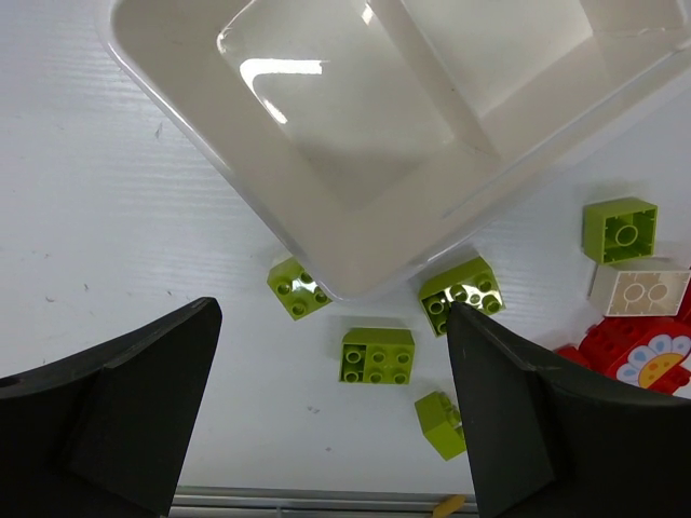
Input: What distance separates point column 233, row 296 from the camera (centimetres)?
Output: 27.1 centimetres from the camera.
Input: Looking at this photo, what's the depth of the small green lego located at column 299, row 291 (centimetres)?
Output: Somewhere near 25.0 centimetres.
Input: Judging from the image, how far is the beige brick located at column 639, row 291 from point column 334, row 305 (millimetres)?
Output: Just about 191 millimetres.
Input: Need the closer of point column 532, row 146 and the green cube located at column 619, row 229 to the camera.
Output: Going with point column 532, row 146.
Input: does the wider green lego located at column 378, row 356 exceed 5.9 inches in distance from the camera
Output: yes
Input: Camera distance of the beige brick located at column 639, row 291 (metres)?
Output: The camera is 0.261 metres from the beige brick located at column 639, row 291.
